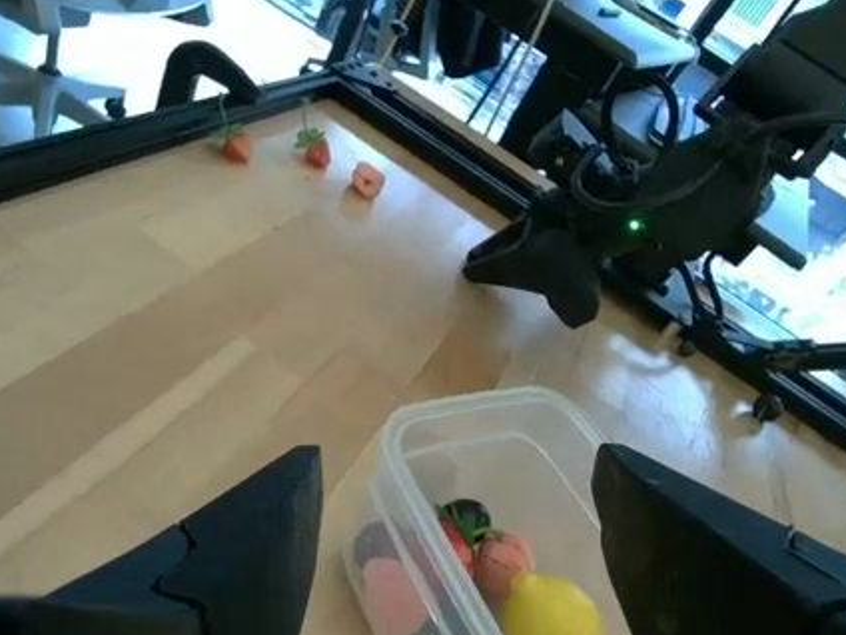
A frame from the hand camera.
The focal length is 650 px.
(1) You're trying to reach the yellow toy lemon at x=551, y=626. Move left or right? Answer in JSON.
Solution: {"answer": "right"}
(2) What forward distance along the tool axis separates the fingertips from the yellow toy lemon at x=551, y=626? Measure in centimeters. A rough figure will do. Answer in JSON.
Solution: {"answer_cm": 13}
